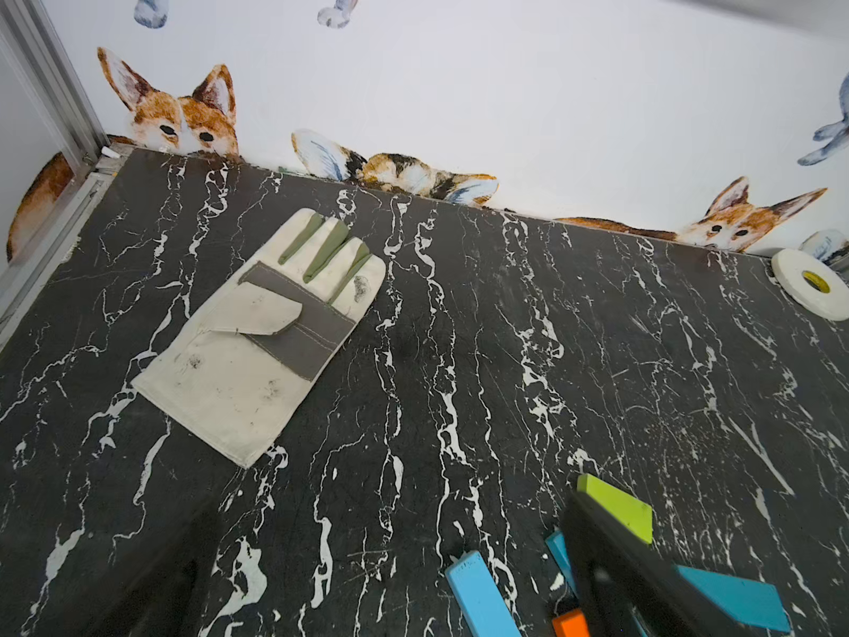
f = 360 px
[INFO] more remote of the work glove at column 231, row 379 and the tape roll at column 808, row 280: tape roll
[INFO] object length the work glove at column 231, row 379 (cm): 24.1
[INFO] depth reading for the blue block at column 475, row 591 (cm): 25.8
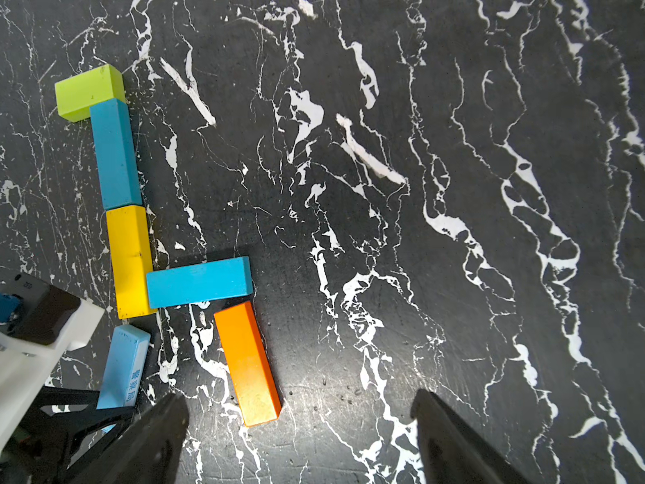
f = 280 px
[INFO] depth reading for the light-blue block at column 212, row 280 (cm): 22.6
